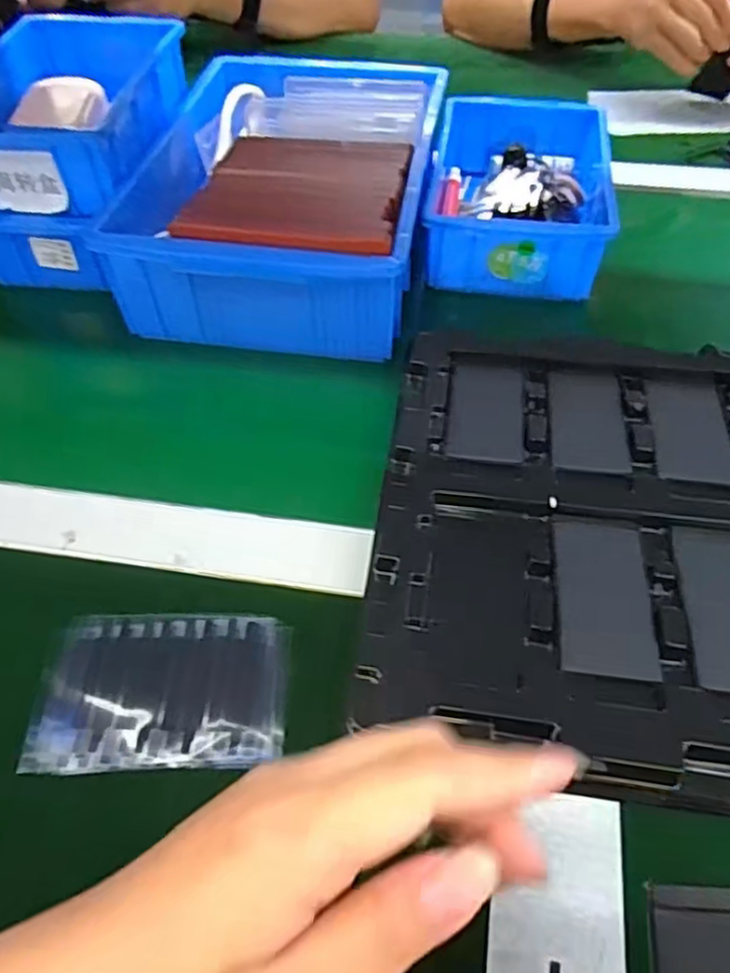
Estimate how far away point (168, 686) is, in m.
0.314
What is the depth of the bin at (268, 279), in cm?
52.0
